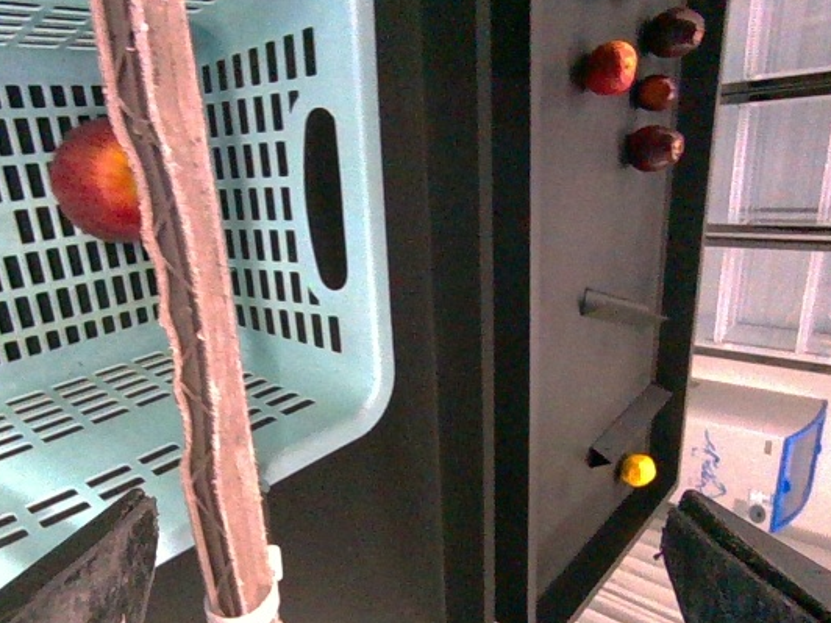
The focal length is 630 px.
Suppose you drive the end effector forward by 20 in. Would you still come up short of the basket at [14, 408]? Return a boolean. False
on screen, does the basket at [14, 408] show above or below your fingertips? The basket at [14, 408] appears above the fingertips in the frame.
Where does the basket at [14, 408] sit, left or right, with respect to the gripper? Left for the basket at [14, 408].
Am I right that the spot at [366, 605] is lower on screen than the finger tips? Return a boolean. True.
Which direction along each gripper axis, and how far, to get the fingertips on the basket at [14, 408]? Move the gripper 8.7 in to the left, 5.6 in down and 9.9 in forward.
